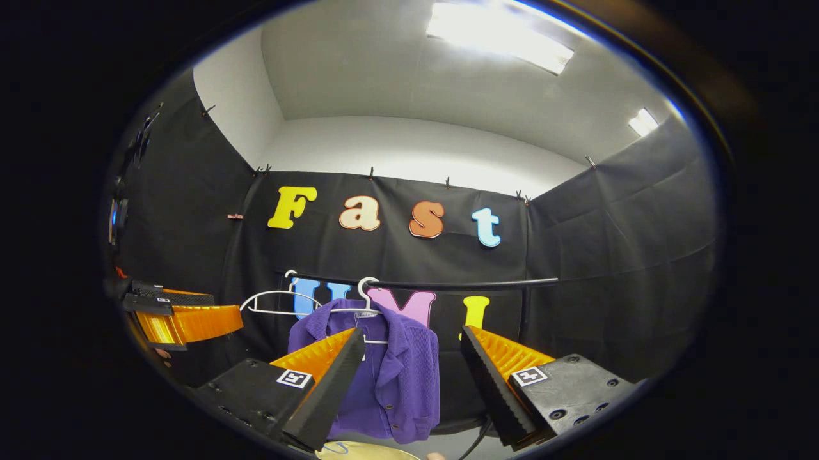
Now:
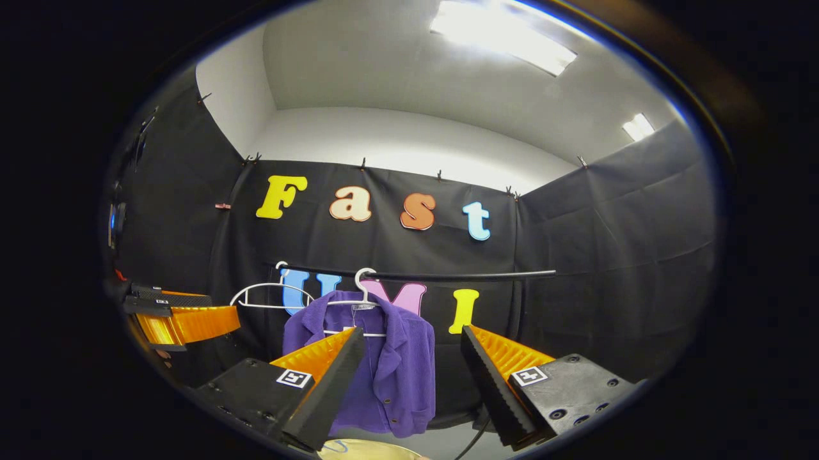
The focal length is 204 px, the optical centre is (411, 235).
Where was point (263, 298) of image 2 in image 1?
[274, 305]
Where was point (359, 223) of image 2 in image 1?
[368, 232]
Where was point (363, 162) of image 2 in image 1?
[371, 171]
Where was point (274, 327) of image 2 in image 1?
[283, 333]
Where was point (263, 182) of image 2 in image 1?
[274, 193]
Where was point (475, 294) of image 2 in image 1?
[485, 300]
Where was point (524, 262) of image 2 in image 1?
[536, 267]
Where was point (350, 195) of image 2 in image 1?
[359, 205]
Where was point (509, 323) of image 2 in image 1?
[521, 330]
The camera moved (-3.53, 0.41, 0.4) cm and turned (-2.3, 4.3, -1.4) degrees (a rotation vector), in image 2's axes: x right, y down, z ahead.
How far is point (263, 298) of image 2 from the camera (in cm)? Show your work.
Same point in image 1: (274, 305)
Lens distortion: too large to triangulate
Depth ~ 83.4 cm
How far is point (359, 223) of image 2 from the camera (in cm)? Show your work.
Same point in image 1: (368, 232)
Lens distortion: small
Without the rotation = (368, 232) rotated by (2.3, -4.3, 1.4) degrees = (352, 222)
Parallax in x = 352 - 359 = -7 px, too small to triangulate
Depth ~ 106.8 cm
